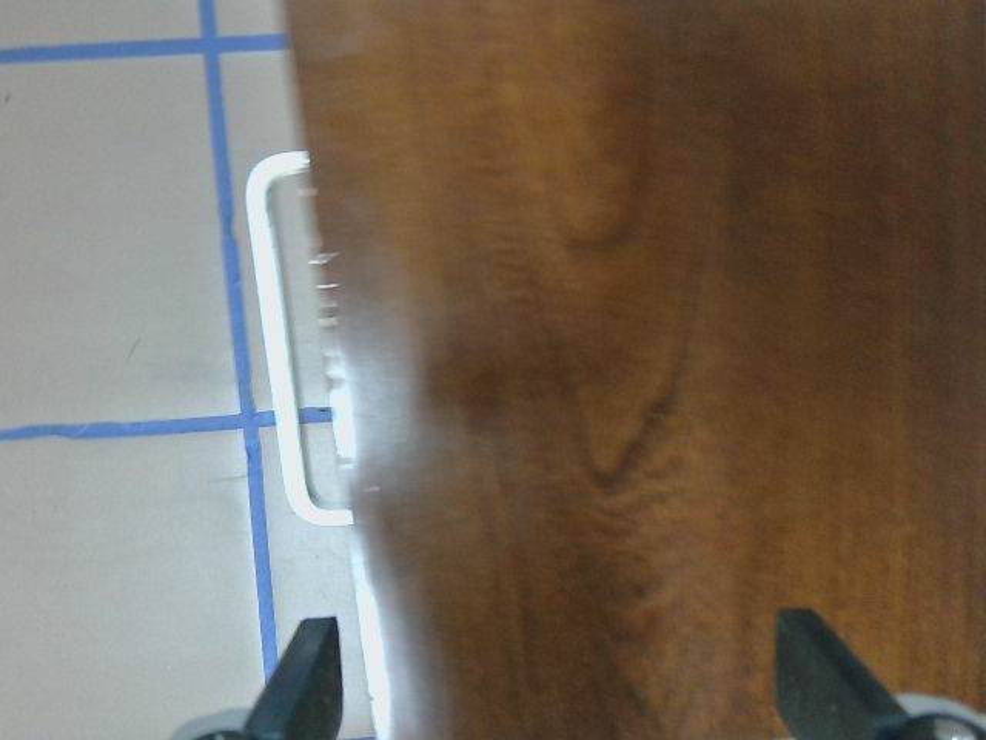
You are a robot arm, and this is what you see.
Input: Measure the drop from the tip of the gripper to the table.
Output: 110 millimeters.
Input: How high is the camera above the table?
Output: 260 millimeters.
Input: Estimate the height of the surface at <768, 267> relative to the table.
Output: 0 millimeters.
